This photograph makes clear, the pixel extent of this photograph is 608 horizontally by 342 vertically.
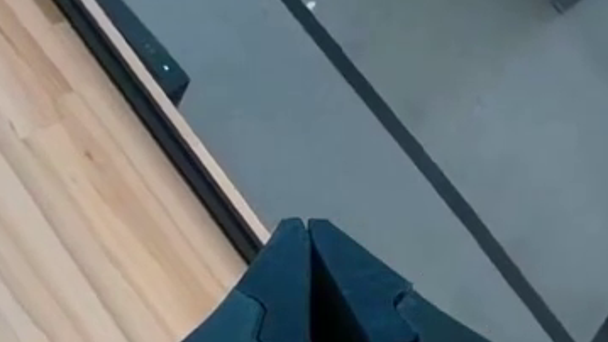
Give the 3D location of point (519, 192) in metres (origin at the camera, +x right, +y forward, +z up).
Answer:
(0.753, 2.008, -0.071)

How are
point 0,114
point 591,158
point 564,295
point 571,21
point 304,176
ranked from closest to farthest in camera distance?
point 0,114
point 304,176
point 564,295
point 591,158
point 571,21

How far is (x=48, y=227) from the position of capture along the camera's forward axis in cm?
48.1

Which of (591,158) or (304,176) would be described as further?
(591,158)

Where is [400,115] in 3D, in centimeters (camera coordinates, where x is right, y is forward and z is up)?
(32.3, 189.5, 19.0)

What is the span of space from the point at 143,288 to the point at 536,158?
190.6 centimetres

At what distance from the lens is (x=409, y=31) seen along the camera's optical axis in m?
2.065

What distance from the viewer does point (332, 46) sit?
73.92 inches

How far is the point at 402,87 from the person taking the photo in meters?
1.949

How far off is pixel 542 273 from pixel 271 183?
99.0cm

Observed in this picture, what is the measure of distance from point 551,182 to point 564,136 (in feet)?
0.804

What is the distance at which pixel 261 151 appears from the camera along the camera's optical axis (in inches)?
63.50

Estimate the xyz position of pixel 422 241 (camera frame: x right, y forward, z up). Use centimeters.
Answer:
(36.0, 174.4, -21.4)

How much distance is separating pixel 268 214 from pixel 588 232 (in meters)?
1.252

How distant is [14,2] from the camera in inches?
21.32

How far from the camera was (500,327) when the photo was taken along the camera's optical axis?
1751 millimetres

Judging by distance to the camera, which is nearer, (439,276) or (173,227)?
(173,227)

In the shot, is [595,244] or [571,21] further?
[571,21]

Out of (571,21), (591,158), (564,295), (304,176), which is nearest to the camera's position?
(304,176)

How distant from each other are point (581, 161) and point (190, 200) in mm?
2048

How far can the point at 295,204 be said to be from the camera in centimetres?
159.9

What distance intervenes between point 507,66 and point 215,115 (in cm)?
127.0

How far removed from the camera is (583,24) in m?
2.577
